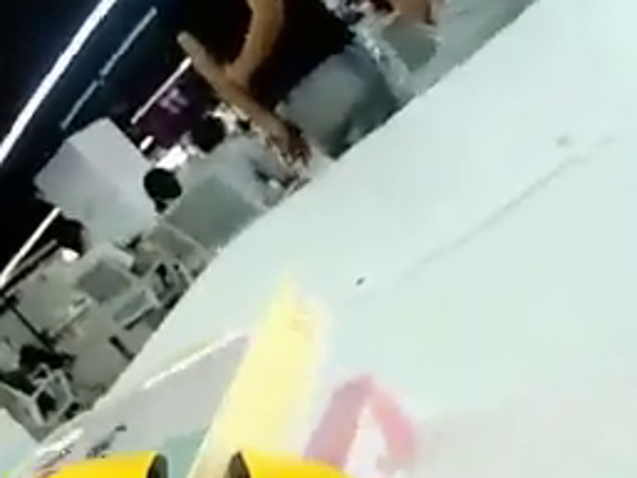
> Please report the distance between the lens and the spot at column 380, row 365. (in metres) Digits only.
0.33
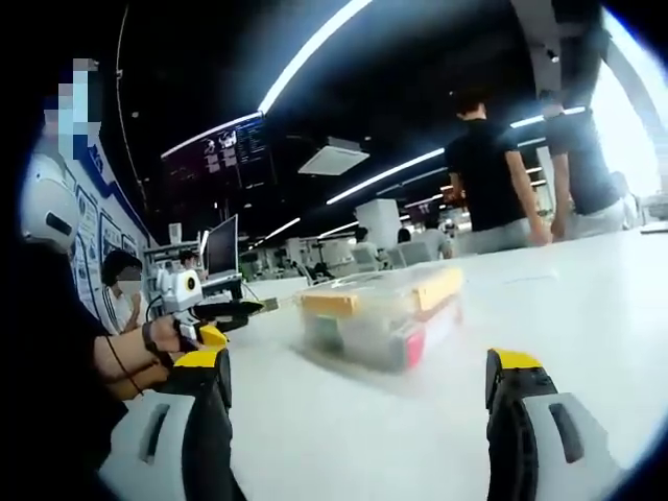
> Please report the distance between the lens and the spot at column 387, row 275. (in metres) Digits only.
0.35
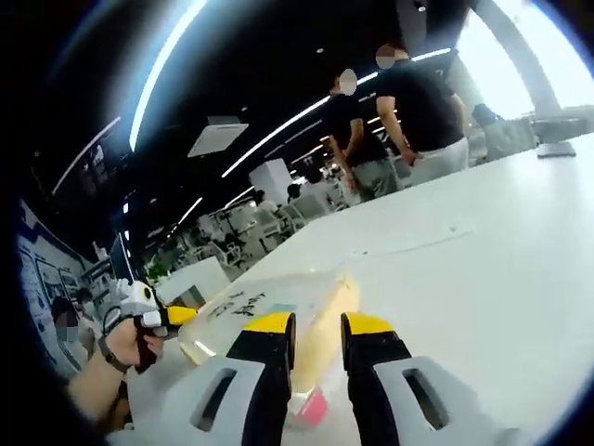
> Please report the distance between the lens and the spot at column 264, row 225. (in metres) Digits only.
3.42
